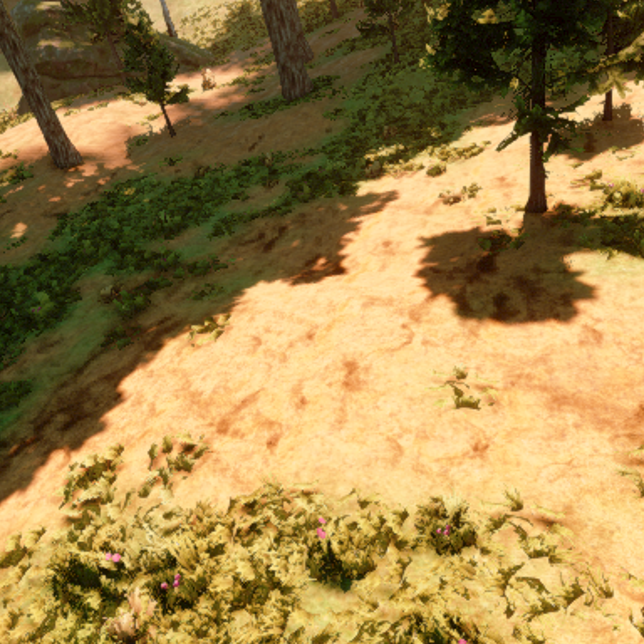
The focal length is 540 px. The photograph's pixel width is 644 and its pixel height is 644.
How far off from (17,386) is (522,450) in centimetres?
786

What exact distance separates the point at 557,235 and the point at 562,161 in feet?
10.5

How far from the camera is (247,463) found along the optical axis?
556cm

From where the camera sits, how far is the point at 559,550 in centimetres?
419

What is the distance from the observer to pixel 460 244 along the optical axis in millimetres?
9603

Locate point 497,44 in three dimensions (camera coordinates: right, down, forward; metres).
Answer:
(2.46, -3.92, 8.39)

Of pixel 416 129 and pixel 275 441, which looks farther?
pixel 416 129

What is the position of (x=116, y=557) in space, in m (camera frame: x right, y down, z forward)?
(-1.86, 2.14, 4.52)

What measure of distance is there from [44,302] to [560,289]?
9.44m

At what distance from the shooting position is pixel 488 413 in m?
5.69

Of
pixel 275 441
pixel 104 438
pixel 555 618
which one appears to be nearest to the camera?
pixel 555 618

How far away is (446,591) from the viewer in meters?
3.89

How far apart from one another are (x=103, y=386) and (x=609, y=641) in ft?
22.6

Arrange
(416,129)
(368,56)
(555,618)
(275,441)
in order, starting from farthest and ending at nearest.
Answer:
(368,56) → (416,129) → (275,441) → (555,618)

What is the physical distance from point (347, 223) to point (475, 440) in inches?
281

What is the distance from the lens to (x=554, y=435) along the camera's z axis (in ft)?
17.6

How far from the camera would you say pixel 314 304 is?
8309mm

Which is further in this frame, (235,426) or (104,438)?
(104,438)

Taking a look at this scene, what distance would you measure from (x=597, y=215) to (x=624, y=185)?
33.6 inches

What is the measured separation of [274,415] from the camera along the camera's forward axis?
20.2 ft

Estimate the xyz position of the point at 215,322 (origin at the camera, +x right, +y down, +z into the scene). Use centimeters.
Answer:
(-172, 4, 845)

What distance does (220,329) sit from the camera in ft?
27.2

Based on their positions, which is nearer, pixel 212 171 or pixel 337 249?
pixel 337 249
